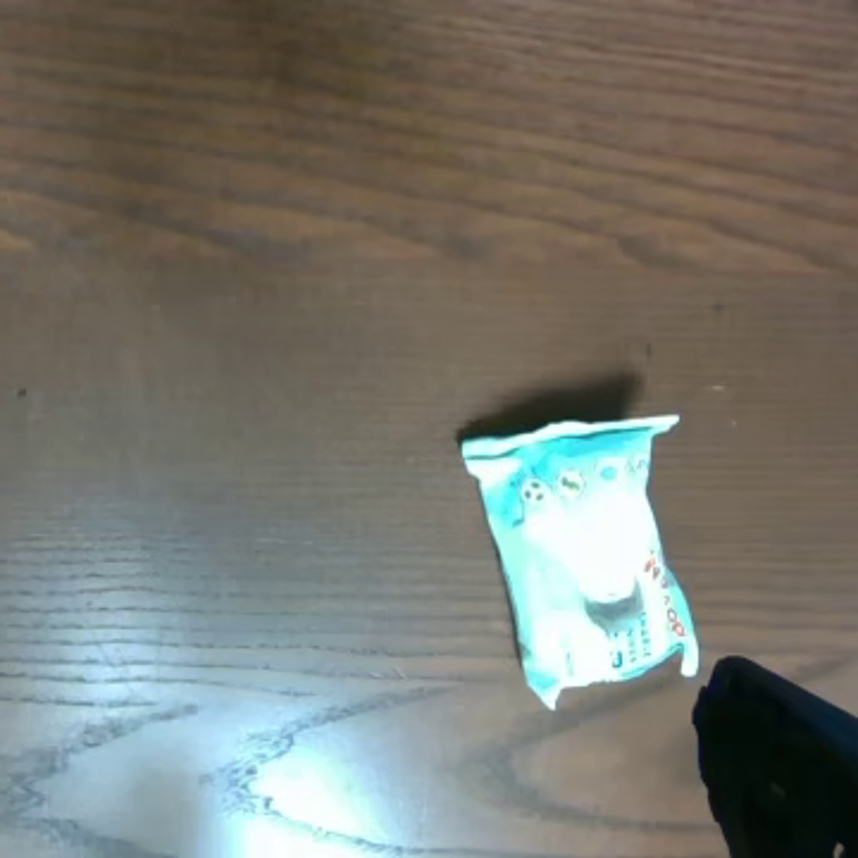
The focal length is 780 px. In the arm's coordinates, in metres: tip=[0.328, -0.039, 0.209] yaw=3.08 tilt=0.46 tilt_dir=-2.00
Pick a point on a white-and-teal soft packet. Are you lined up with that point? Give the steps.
White-and-teal soft packet: at (601, 606)
Spot straight below the gripper: (218, 499)
Error right in the image ~ 0.156 m
Error up in the image ~ -0.043 m
Image right, in the arm's axes = (cos(yaw), sin(yaw)) = (cos(3.08), sin(3.08)) = (-0.998, 0.062)
Image up, in the arm's axes = (-sin(yaw), cos(yaw)) = (-0.062, -0.998)
Move = error right * image right + error up * image up = 0.156 * (-0.998, 0.062) + (-0.043) * (-0.062, -0.998) = (-0.153, 0.053) m
New position = tip + move = (0.328, -0.039) + (-0.153, 0.053) = (0.175, 0.014) m
Length of the move = sqrt((-0.153)**2 + 0.053**2) = 0.162 m
Lined up (within 0.02 m)? 0.162 >= 0.02, so no
